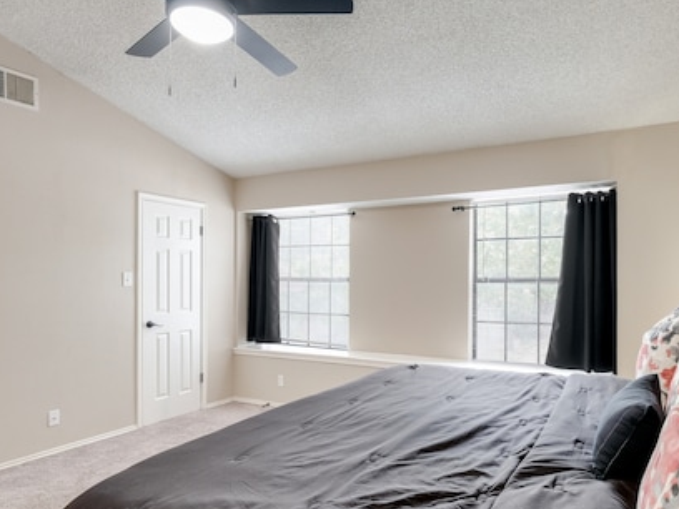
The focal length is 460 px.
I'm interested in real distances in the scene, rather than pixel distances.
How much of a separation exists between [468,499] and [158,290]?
4.06m

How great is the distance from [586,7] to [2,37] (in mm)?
3921

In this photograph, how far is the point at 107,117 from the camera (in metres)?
4.39

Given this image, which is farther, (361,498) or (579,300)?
(579,300)

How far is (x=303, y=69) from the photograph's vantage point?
3.38 metres

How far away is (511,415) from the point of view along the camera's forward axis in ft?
6.16

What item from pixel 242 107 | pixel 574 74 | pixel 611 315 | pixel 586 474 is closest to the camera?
pixel 586 474

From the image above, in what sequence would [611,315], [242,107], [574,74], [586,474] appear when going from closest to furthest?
1. [586,474]
2. [574,74]
3. [611,315]
4. [242,107]

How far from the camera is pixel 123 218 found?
4460mm

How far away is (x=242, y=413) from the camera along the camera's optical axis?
4812 millimetres

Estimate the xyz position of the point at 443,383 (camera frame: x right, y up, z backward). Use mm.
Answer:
(590, -723, -2474)

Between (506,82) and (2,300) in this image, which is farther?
(2,300)

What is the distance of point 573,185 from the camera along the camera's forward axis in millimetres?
3478

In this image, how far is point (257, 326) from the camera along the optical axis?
18.1ft

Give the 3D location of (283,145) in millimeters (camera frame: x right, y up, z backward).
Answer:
(-473, 995, -4508)

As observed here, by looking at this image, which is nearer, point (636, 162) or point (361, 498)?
point (361, 498)

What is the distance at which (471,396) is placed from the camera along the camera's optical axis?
2.19 m

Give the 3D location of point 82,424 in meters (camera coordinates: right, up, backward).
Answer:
(-2.07, -1.42, -4.08)

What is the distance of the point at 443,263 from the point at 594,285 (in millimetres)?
1379

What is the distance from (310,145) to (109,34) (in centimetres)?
163

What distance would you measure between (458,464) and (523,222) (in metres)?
3.08

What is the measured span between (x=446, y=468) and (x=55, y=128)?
402 centimetres

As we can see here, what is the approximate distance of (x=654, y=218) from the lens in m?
3.10
